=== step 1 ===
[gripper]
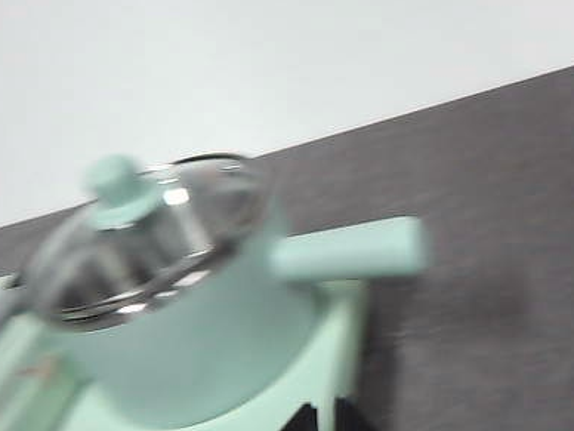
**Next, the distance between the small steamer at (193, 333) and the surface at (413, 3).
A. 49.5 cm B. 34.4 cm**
A

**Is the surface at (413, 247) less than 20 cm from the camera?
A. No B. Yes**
A

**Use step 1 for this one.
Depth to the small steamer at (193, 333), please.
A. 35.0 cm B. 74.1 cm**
A

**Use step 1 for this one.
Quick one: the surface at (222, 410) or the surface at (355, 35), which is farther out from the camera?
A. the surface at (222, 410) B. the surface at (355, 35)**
B

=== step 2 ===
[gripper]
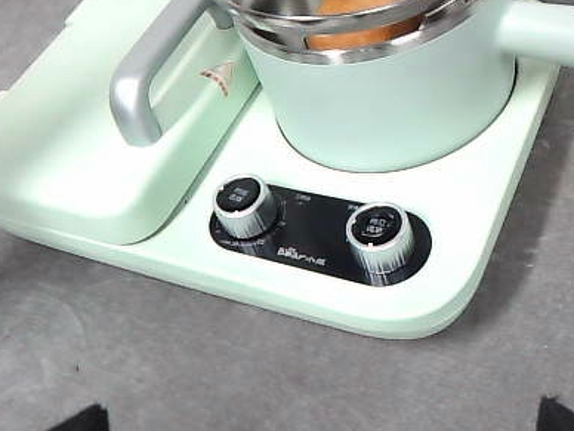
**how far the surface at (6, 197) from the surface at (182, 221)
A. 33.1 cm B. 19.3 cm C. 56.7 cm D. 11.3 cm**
D

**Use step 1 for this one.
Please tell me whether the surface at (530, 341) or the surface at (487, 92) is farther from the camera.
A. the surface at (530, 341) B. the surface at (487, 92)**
B

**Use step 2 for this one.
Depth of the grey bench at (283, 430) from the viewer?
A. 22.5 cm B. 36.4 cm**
B

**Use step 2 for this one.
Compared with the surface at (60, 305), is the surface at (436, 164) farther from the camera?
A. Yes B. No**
B

